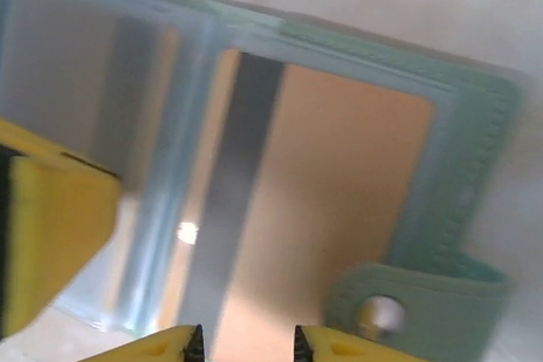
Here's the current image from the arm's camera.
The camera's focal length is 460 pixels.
Taking error as where the robot ended minus where it should be, in image x increasing rightward: if it should be at the tan-gold card at (341, 192) but ended at the snap strap at (423, 298), is the error positive or negative? Answer: Positive.
In pixel coordinates where y counts downward from the top row, which of the snap strap at (423, 298) or the tan-gold card at (341, 192) has the larger y value? Answer: The snap strap.
If you read the image row by row starting at the bottom edge, which of the snap strap at (423, 298) or the tan-gold card at (341, 192) comes up first? Answer: The snap strap.
